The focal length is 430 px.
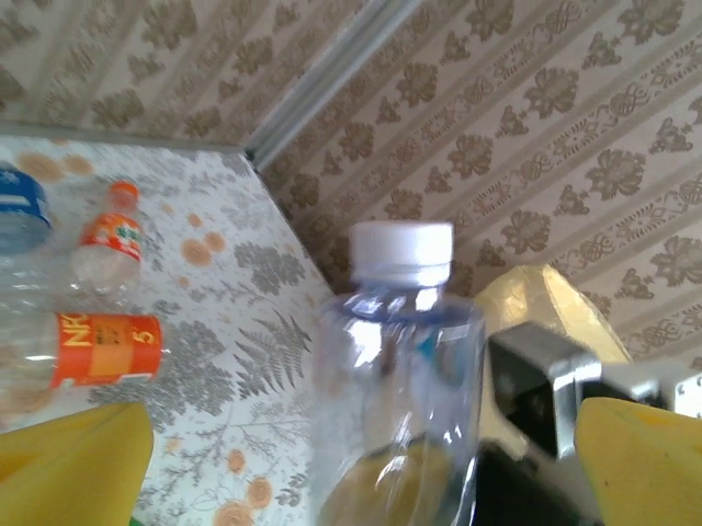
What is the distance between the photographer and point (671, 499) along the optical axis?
2.65 inches

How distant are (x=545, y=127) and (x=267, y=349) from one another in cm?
48.0

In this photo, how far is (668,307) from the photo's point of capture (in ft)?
1.829

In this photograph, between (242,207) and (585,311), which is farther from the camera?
(242,207)

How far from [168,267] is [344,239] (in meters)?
0.344

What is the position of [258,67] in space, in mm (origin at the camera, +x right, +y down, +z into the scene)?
(-142, -290, 627)

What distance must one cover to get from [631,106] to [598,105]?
3.7 cm

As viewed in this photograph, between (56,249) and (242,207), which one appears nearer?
(56,249)

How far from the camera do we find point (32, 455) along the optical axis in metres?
0.069

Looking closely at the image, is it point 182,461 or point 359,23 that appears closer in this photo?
point 182,461

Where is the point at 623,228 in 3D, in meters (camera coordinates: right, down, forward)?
(0.360, -0.047, 0.567)

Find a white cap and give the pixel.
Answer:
(402, 244)

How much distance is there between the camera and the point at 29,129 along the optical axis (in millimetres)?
459

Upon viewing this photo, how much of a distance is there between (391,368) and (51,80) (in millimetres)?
508

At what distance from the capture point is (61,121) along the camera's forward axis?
50.5cm

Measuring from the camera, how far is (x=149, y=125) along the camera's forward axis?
23.66 inches

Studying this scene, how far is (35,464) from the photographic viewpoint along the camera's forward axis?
6.6cm

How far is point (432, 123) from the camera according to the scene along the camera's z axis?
0.660 m
